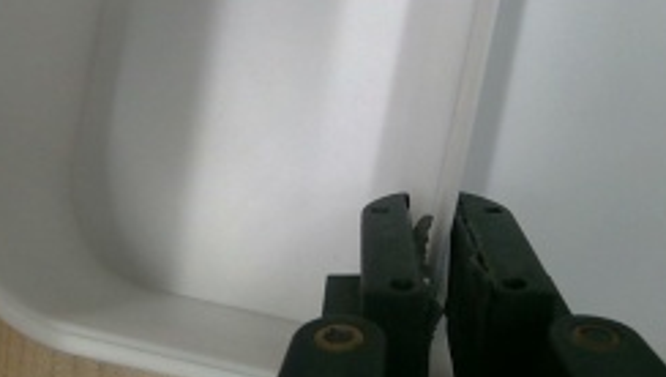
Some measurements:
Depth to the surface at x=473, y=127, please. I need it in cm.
10.5cm.

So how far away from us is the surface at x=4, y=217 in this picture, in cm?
9.5cm.

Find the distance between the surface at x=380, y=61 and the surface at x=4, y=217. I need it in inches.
2.6in.

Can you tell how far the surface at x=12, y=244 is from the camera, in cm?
9.4cm.

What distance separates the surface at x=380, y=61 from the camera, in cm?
10.6cm.

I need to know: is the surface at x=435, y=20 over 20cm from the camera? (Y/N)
N.

